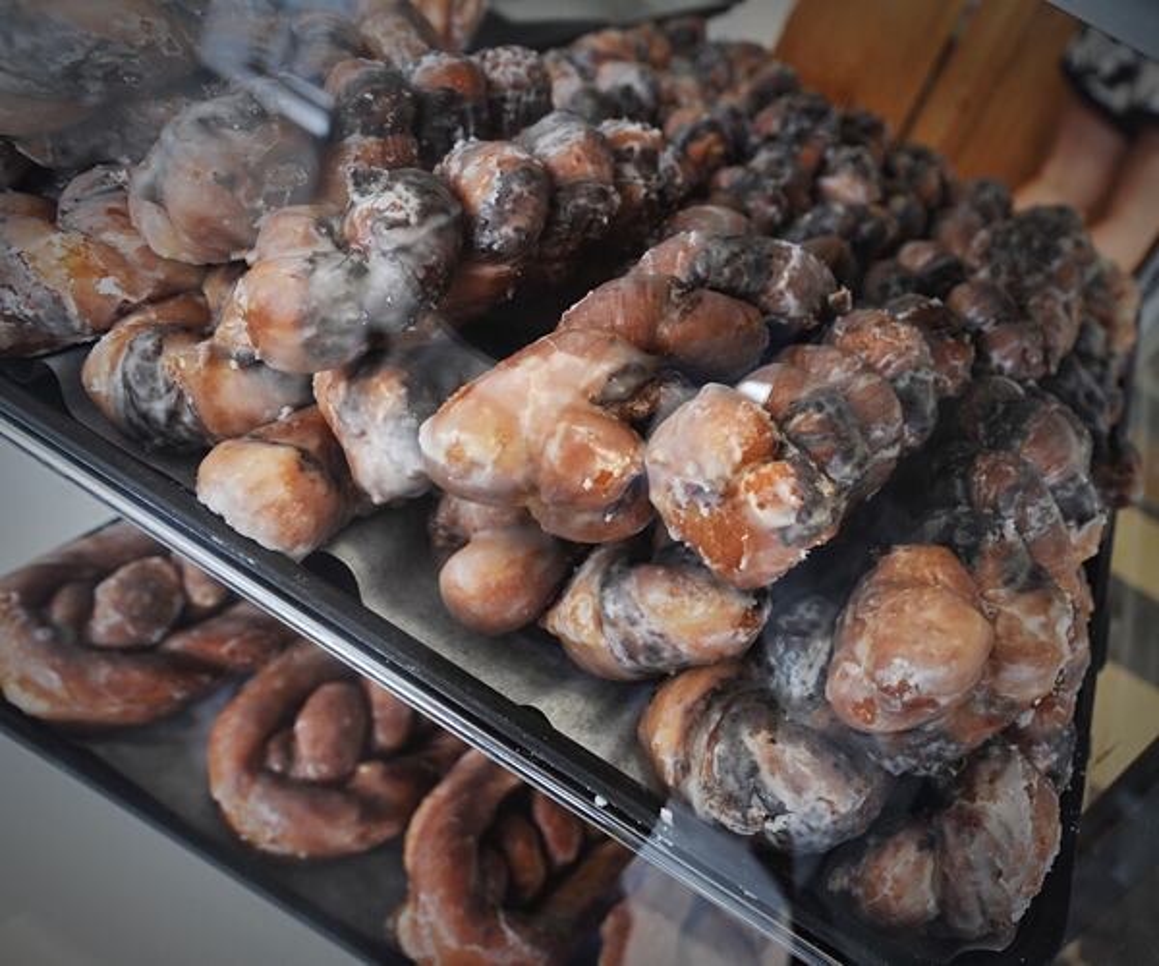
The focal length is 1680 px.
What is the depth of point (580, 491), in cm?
57.3
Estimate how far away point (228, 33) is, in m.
0.64
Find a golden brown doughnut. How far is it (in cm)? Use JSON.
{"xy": [317, 760], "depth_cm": 75.5}
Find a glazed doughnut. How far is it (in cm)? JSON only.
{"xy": [959, 621], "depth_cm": 56.5}
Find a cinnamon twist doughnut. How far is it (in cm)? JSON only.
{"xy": [800, 439], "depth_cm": 57.0}
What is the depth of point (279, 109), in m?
0.62
